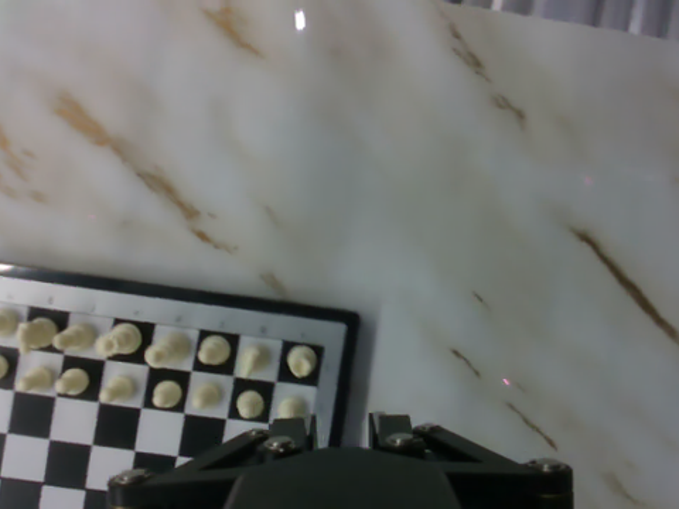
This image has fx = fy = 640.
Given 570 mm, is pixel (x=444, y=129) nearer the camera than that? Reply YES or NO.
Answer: YES
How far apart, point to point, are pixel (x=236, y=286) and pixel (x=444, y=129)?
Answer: Roughly 146 mm.
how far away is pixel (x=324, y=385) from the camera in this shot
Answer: Somewhere near 342 mm.
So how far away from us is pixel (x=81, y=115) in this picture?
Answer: The depth is 355 mm.
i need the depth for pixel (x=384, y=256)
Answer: It's about 357 mm away.
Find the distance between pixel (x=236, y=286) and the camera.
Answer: It's roughly 356 mm from the lens.
